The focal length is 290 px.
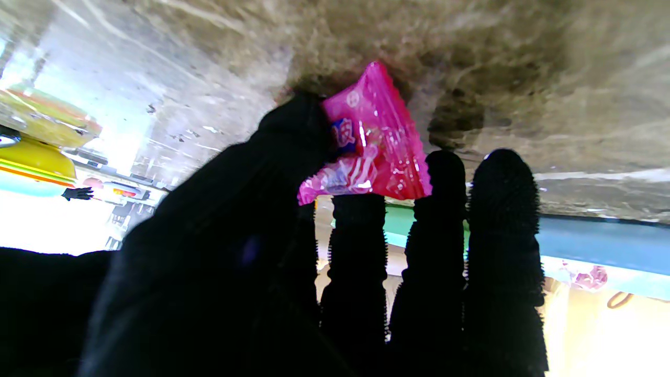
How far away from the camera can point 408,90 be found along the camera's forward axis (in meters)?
0.080

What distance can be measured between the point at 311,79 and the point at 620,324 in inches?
21.30

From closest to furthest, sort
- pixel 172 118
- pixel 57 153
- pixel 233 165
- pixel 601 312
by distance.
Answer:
pixel 233 165 < pixel 172 118 < pixel 601 312 < pixel 57 153

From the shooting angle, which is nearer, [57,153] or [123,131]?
[123,131]

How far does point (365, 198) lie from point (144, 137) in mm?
200

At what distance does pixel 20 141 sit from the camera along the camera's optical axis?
43.7 cm

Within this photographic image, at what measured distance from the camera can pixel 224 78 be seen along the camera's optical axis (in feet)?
0.325

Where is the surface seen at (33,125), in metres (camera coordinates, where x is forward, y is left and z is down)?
(0.317, 0.346, -0.076)

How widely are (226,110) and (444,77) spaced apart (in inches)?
3.66

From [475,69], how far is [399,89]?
21 millimetres

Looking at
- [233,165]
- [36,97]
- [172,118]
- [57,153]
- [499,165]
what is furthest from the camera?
[57,153]

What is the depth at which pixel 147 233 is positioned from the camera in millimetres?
51

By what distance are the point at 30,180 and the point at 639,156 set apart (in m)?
0.712

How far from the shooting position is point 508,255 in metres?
0.082

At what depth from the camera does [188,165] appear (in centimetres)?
28.4

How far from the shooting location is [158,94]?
12.8cm

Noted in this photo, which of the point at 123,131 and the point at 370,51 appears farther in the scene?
the point at 123,131

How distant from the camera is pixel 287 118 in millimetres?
81

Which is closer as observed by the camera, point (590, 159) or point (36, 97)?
point (590, 159)

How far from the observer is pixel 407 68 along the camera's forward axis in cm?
7.1

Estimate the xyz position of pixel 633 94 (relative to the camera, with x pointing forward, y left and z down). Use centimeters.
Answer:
(6.1, -6.4, -2.1)

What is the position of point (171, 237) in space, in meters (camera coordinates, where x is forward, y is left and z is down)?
(0.050, 0.030, 0.008)

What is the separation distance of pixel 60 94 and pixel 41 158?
0.435 m
